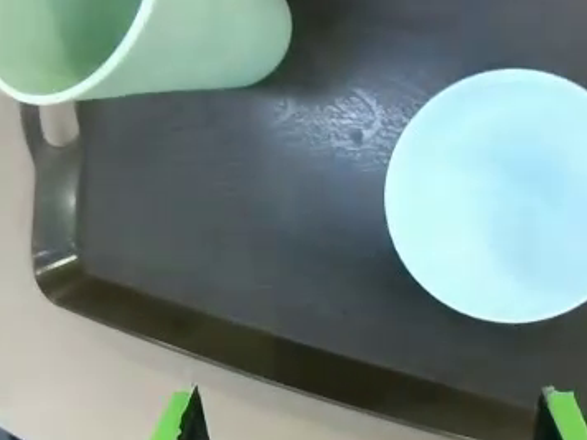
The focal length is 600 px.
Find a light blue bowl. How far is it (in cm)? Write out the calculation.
Location: (515, 178)
Endpoints: (512, 70), (512, 322)
Span in the image = 322 - 70 = 252 px
True span ≈ 11.2 cm
Distance = focal length · true span / span in the image = 600 · 11.2 / 252 = 26.7 cm
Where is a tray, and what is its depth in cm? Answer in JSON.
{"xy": [211, 223], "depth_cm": 34.5}
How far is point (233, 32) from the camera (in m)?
0.232
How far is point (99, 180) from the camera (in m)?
0.357
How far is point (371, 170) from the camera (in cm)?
31.9
